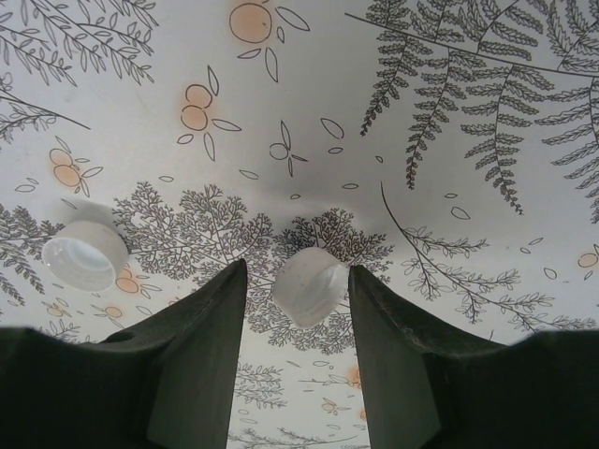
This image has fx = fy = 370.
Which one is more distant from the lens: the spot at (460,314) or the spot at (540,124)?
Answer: spot at (460,314)
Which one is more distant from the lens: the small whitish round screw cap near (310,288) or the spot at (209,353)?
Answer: small whitish round screw cap near (310,288)
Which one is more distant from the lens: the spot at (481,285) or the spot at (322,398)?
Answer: spot at (322,398)
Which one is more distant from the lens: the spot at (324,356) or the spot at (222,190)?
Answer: spot at (324,356)
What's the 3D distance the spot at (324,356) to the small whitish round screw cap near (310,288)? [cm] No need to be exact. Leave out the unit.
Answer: 7
